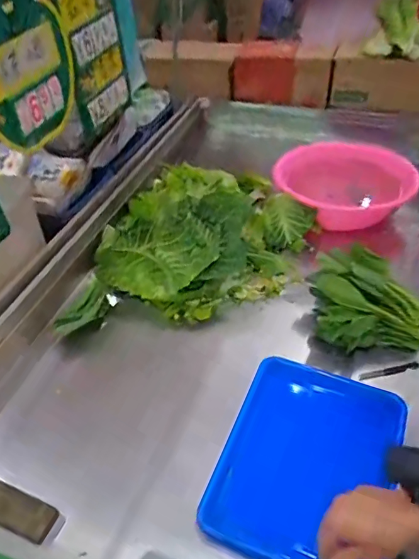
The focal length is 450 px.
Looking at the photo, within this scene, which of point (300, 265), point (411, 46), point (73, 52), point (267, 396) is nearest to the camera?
point (267, 396)

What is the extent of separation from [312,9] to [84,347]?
222.4 cm

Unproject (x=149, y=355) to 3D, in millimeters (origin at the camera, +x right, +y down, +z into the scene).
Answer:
(-117, 150, 855)

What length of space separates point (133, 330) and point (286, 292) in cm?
33.7

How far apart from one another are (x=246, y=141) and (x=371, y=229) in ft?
2.241

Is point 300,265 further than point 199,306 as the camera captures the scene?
Yes

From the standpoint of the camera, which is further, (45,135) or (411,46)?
(411,46)

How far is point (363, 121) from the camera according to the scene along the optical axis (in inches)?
60.85

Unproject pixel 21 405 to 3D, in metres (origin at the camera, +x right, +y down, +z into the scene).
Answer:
(-0.356, 0.239, 0.809)

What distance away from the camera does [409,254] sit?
4.013ft

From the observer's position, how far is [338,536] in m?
0.446

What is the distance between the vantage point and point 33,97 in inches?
32.16

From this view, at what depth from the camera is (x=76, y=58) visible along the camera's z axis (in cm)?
91.1

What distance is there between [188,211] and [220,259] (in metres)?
0.130

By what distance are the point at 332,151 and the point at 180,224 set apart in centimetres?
54.2

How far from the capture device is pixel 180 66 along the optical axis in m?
1.410

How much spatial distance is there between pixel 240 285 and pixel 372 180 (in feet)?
1.823

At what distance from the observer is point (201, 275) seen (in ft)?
2.971

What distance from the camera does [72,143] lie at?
110.4cm

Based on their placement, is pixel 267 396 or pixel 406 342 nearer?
pixel 267 396

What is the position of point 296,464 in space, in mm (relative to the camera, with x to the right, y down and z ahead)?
(134, 287, 674)

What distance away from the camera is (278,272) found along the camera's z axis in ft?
3.381

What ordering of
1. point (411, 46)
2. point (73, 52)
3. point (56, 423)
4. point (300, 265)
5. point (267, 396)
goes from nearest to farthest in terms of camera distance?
point (267, 396), point (56, 423), point (73, 52), point (300, 265), point (411, 46)
